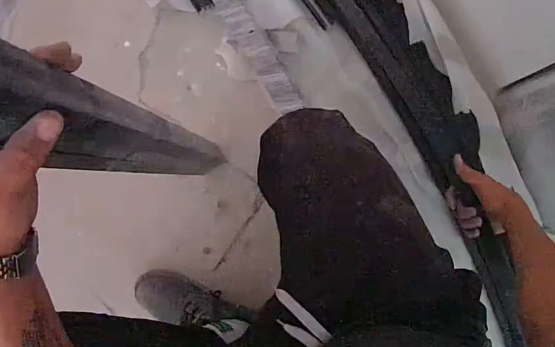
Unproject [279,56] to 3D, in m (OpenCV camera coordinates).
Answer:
(0.007, -0.225, 0.752)

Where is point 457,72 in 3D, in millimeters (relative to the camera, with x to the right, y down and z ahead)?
(339, -179, 674)

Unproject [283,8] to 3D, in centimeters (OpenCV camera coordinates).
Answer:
(1.8, -32.5, 74.9)

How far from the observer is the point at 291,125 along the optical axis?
608mm

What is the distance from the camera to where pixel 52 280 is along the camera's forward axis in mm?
779

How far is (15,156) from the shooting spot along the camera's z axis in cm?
19.2

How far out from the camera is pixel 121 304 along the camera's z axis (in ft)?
2.525

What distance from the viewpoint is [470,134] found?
675 millimetres

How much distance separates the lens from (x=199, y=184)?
0.791 m

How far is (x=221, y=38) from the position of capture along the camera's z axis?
77.0 centimetres

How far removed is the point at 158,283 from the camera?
738 millimetres

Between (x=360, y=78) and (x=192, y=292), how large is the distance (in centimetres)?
52.6

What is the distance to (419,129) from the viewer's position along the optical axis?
2.385 feet
